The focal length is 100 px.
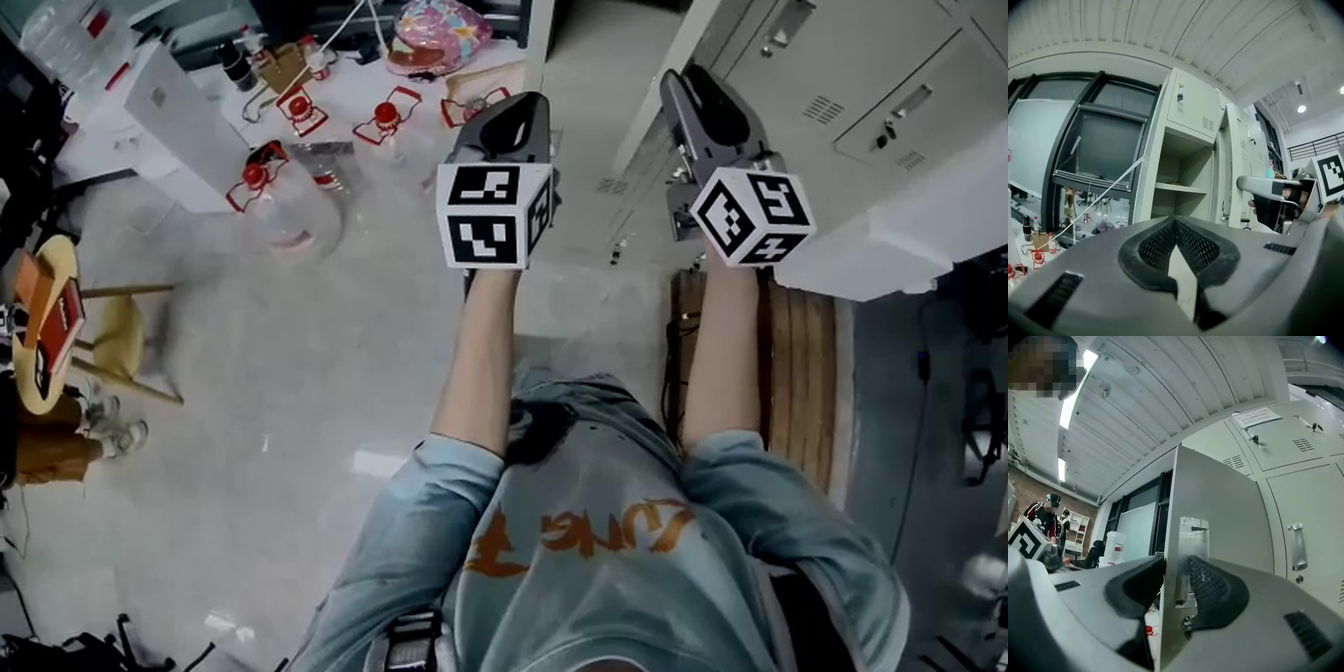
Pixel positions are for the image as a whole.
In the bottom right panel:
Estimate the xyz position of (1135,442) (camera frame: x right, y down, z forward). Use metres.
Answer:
(-0.782, -1.188, 1.637)

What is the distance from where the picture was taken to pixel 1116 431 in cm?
140.6

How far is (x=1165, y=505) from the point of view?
1582mm

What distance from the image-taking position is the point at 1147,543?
1617 millimetres

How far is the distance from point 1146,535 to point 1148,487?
121.2cm

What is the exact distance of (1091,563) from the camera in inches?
68.33

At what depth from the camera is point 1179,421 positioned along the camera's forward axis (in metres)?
1.31

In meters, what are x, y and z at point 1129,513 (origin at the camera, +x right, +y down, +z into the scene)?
(-1.209, 0.248, 2.444)

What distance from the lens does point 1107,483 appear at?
113.10 inches

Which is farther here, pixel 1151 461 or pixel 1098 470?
pixel 1098 470

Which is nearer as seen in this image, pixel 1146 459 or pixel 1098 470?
pixel 1146 459

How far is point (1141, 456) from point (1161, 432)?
715 millimetres

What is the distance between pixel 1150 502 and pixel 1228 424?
1928 mm

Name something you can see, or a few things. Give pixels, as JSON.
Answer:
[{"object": "open locker door", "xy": [1220, 507]}]

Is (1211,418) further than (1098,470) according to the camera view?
No

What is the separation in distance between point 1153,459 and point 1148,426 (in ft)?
1.96

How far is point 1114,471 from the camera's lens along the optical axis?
7.788 ft

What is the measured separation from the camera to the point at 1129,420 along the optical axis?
125.9cm
